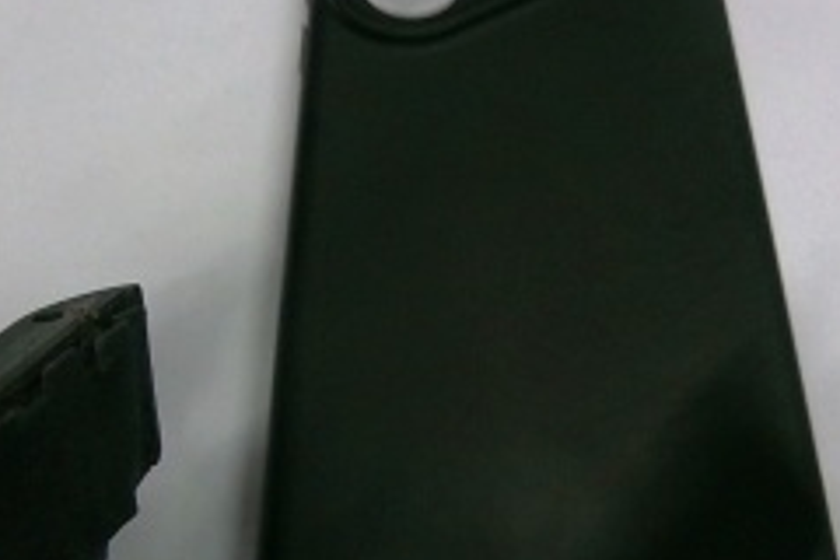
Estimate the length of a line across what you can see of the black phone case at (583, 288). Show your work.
True size ≈ 7.3 cm
Edge pixels: (285, 288), (778, 288)
Size in the image = 778 - 285 = 493 px
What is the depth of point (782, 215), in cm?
13.1
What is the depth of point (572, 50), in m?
0.129
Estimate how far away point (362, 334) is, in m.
0.107
